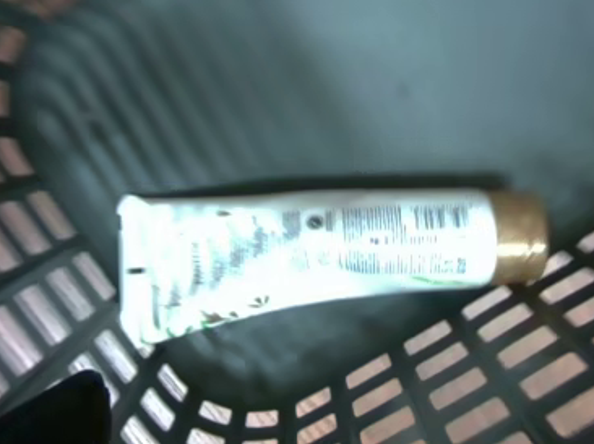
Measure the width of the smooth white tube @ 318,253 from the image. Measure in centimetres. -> Approx. 6.6cm.
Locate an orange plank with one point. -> This image doesn't seem to have an orange plank in it.
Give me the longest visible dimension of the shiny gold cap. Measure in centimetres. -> Approx. 4.7cm.
